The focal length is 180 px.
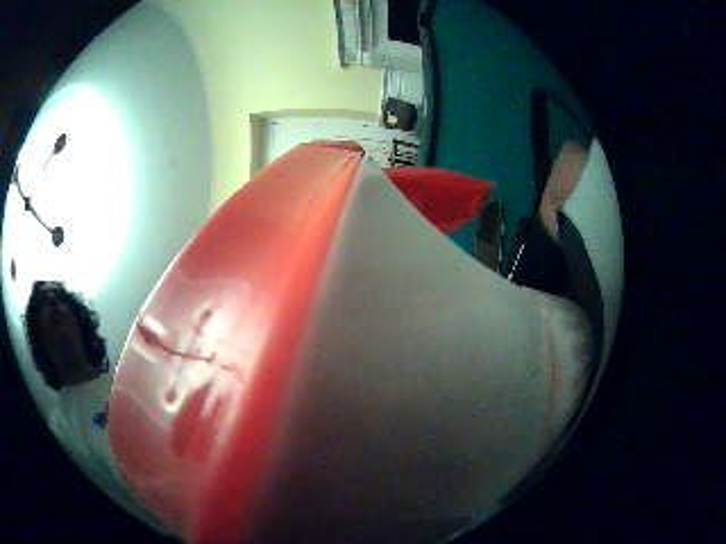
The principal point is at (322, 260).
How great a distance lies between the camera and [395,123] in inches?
64.73

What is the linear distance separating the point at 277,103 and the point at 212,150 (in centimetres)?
151.8

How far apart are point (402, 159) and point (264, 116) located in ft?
7.395

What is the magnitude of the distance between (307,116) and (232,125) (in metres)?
1.257

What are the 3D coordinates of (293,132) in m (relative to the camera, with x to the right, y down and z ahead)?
(-0.444, -2.038, 2.384)

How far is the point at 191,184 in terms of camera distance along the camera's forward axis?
251.2 centimetres

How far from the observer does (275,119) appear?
7.761 feet

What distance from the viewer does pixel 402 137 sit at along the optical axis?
6.511ft

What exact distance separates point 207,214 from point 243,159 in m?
1.286

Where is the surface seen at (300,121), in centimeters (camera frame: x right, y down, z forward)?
(-33.2, -219.3, 228.8)

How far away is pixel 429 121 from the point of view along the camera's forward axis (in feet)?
1.443

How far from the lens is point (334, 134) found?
2.248 metres

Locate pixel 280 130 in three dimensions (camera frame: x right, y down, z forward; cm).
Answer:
(-68.2, -214.1, 242.0)

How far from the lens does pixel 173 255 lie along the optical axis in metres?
2.583

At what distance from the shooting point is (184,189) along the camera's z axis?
2.435 meters

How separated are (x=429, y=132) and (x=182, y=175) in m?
3.463

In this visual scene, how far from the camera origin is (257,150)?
255.2 centimetres

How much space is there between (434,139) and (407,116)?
170.1 centimetres
